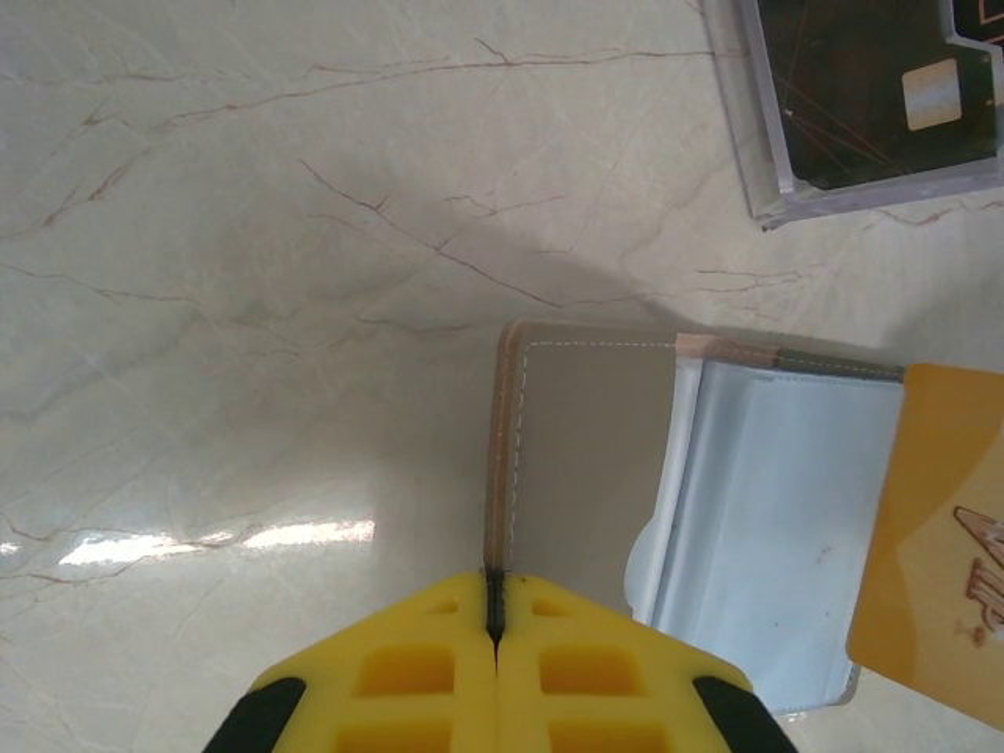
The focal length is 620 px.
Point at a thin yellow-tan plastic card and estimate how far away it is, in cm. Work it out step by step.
Location: (943, 526)
Edge pixels: (925, 366), (925, 695)
Size in the image = 695 − 366 = 329 px
Real size ≈ 8.1 cm
Depth = focal length × real size / size in the image = 620 × 8.1 / 329 = 15.3 cm
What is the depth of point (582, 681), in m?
0.07
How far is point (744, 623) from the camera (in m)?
0.16
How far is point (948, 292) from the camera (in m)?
0.17
